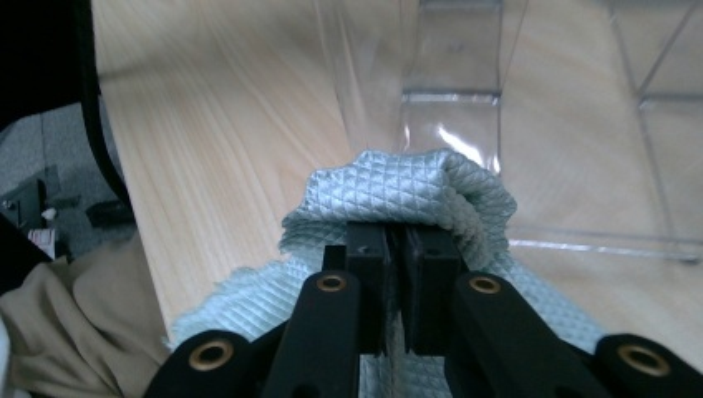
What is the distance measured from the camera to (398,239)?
9.1 centimetres

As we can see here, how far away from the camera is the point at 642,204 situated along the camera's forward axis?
0.133 meters

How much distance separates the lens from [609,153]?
0.482 feet

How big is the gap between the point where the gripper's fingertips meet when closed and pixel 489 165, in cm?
6.9

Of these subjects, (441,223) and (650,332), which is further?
(650,332)

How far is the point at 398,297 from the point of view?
8.7 centimetres

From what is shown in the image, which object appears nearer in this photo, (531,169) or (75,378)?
(531,169)

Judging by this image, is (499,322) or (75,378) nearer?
(499,322)

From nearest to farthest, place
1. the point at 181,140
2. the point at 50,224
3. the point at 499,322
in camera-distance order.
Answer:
the point at 499,322
the point at 181,140
the point at 50,224

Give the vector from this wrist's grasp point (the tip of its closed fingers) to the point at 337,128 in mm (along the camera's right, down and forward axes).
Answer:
(-15, -44, 67)

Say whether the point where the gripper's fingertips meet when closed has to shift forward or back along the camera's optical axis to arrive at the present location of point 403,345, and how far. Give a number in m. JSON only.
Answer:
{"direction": "back", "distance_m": 0.029}

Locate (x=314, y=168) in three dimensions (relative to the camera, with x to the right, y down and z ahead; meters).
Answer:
(-0.017, -0.015, 0.168)

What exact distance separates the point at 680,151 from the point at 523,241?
76 mm

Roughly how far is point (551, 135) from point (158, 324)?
250mm

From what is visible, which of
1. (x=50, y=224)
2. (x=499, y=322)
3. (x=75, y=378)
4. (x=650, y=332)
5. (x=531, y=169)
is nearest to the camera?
(x=499, y=322)

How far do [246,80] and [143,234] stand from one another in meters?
0.105

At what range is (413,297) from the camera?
0.076m

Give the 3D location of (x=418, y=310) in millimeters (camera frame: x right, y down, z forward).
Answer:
(14, 23, 75)

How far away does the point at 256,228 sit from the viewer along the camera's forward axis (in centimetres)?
15.5

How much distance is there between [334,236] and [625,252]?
0.339 feet

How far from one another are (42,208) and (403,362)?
140.3cm

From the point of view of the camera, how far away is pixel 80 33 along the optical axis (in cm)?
21.6

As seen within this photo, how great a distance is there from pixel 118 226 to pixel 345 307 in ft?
3.819

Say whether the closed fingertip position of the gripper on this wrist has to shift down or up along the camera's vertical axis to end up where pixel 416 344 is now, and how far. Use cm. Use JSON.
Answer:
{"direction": "down", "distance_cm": 2.2}

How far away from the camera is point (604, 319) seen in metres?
0.114

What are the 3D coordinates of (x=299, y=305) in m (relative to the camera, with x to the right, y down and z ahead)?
(-0.009, 0.019, 0.064)

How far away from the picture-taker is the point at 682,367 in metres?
0.052
